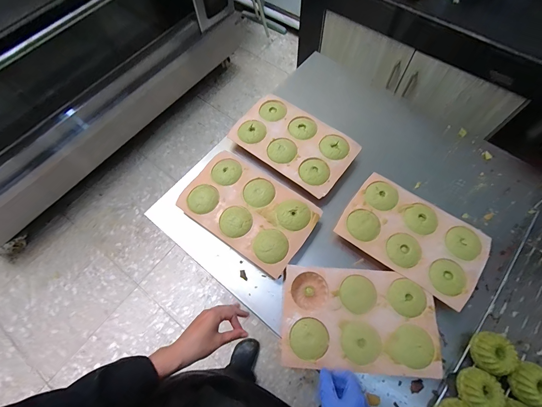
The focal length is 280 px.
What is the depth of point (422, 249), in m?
0.565
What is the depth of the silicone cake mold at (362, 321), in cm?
52.1
